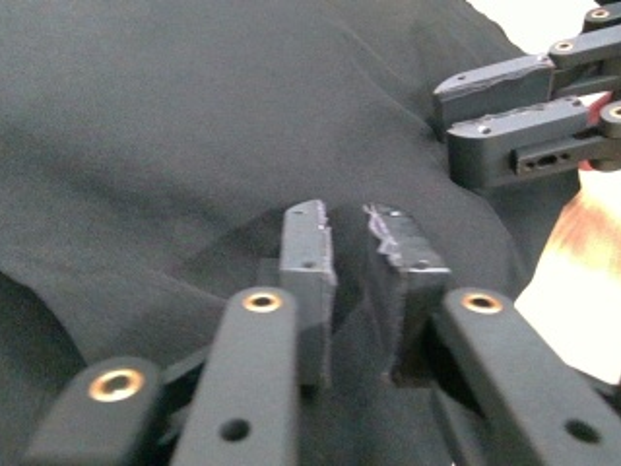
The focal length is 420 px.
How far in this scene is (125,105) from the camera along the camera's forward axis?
132 mm

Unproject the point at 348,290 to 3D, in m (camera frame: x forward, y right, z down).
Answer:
(0.119, 0.011, 0.016)

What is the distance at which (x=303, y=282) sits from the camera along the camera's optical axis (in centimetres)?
8.1

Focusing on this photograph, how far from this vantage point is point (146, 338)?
0.097 meters

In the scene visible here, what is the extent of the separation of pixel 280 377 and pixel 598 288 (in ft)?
0.673

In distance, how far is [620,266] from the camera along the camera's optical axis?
21.9 centimetres

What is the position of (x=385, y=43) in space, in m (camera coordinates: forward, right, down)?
(0.203, 0.036, -0.091)

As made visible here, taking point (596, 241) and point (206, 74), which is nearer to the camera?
point (206, 74)

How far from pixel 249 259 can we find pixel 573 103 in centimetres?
11.0

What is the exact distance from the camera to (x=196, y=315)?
103 millimetres

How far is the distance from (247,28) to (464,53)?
0.349ft

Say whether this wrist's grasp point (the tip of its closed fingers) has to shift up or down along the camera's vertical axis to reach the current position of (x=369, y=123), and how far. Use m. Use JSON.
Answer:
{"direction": "up", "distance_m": 0.047}

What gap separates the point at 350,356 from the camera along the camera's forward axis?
115mm

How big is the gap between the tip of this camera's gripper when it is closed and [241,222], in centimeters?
3.5

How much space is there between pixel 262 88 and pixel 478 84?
8.1 cm

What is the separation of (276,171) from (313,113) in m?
0.039

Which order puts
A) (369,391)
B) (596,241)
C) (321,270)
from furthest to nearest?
1. (596,241)
2. (369,391)
3. (321,270)

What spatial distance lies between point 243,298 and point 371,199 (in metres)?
0.082

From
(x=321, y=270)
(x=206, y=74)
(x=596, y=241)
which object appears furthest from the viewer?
(x=596, y=241)

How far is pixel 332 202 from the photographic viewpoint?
0.460 feet

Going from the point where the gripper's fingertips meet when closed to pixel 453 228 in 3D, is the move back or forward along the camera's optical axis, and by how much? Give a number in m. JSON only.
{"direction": "forward", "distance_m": 0.038}

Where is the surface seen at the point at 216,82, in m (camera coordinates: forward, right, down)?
(0.160, -0.036, -0.057)

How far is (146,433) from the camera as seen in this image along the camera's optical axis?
5.2 cm

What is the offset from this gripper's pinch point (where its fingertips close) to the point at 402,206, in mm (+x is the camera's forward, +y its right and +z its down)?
(37, 25, -11)

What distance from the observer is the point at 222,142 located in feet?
0.461

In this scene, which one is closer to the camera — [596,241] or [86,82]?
[86,82]

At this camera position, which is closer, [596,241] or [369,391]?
[369,391]
